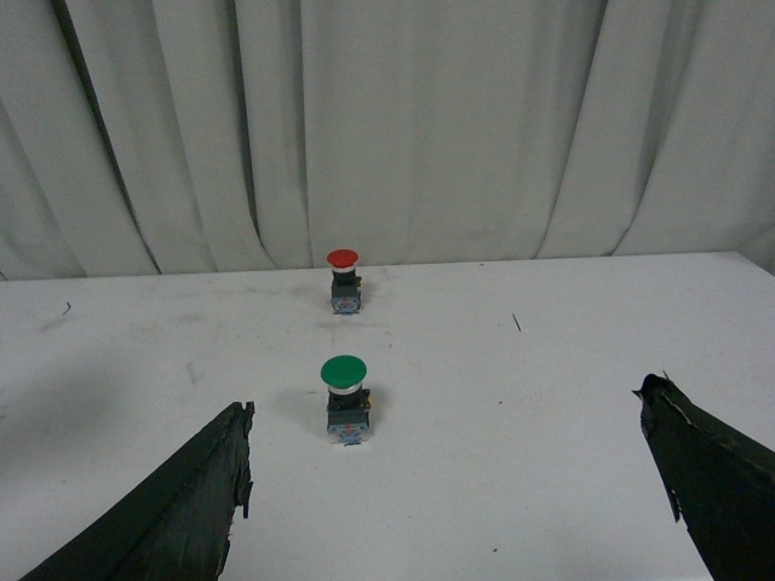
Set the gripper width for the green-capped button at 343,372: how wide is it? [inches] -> 1.4 in
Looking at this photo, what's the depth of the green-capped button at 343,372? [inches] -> 16.0 in
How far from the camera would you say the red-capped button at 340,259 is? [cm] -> 58.1 cm
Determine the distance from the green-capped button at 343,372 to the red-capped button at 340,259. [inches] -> 8.1 in
